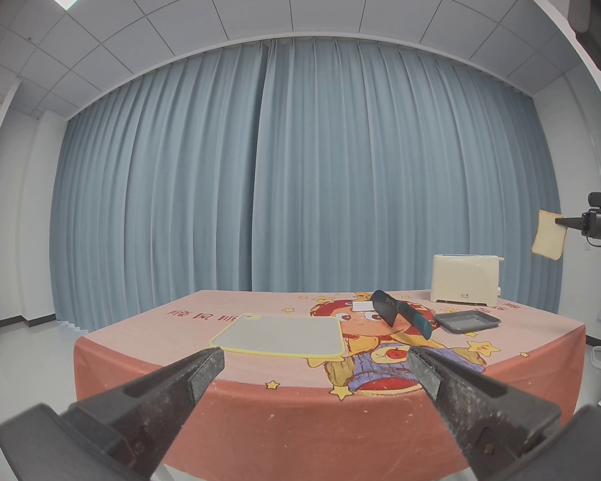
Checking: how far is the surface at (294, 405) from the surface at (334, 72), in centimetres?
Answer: Estimated: 200.1 cm.
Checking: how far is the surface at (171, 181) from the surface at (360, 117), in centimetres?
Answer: Estimated: 150.8 cm.
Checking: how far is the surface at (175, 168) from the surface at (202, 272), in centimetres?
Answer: Estimated: 82.7 cm.
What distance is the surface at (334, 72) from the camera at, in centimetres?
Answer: Somewhere near 136.1 cm.
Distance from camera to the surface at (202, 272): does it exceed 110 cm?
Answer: yes
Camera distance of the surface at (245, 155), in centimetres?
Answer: It's 131.9 cm away.
